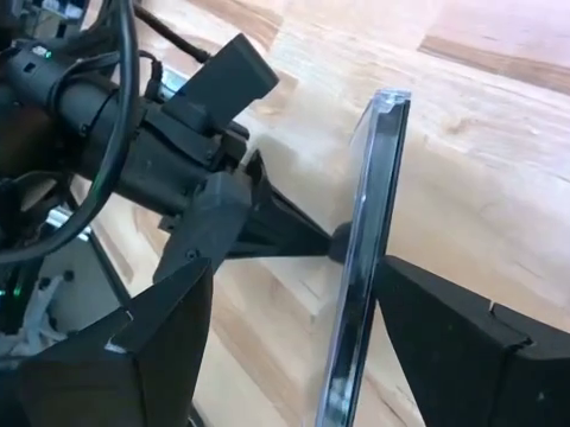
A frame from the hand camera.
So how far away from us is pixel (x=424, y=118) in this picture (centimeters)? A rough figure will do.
Its depth is about 23 centimeters.
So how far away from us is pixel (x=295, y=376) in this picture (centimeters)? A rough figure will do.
Its depth is about 26 centimeters.
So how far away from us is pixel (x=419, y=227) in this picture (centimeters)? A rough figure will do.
Its depth is about 22 centimeters.
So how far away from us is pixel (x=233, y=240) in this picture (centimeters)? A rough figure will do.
Its depth is about 16 centimeters.
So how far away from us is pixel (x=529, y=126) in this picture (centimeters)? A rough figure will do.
Its depth is about 19 centimeters.
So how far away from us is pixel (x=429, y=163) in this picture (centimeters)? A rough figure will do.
Its depth is about 22 centimeters.
